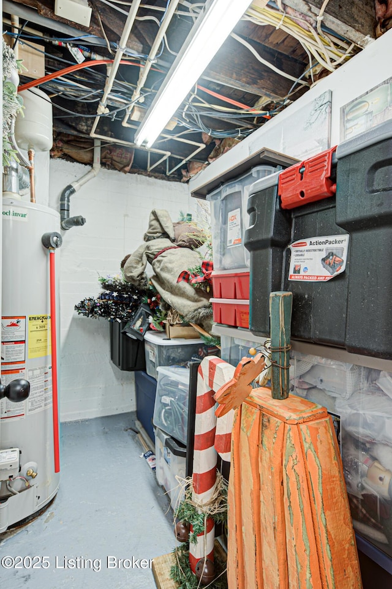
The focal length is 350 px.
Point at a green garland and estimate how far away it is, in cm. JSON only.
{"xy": [198, 517], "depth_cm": 110.2}
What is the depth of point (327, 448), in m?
0.742
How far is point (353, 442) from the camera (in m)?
0.826
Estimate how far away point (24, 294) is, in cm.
151.6
